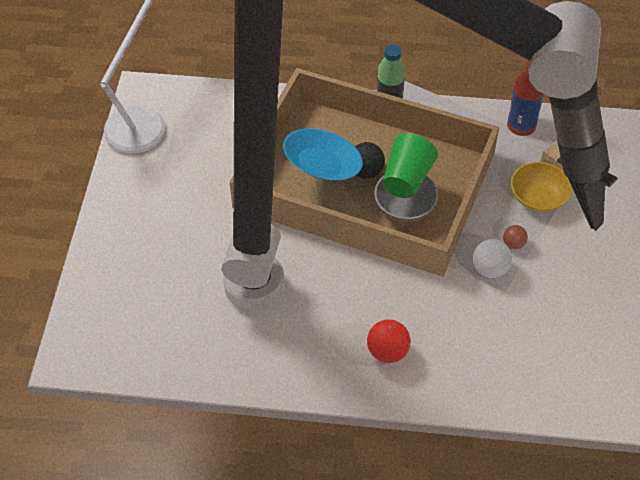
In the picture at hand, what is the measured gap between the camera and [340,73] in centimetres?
322.5

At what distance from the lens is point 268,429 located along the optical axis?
2.548 meters

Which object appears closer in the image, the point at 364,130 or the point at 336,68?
the point at 364,130

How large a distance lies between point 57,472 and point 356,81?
1411 millimetres

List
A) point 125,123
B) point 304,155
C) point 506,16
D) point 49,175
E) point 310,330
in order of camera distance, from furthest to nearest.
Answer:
point 49,175, point 125,123, point 304,155, point 310,330, point 506,16

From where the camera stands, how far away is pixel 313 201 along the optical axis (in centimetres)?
197.8

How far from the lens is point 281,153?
2.045 metres

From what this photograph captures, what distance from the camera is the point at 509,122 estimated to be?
6.786ft

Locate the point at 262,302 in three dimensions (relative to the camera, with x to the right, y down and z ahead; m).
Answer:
(-0.096, 0.104, 1.825)

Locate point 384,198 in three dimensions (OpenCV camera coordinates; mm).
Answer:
(116, -74, 1965)

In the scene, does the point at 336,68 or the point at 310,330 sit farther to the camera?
the point at 336,68

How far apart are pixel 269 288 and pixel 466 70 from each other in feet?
5.251

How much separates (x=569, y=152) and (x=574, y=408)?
1.655 feet

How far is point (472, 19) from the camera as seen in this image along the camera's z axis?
4.159 ft

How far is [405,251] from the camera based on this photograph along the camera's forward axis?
6.129ft

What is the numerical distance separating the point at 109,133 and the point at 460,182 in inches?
26.03

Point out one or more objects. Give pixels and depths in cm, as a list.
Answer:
- bowl [540,186]: 199.4 cm

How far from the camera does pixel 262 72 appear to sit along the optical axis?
1408 mm
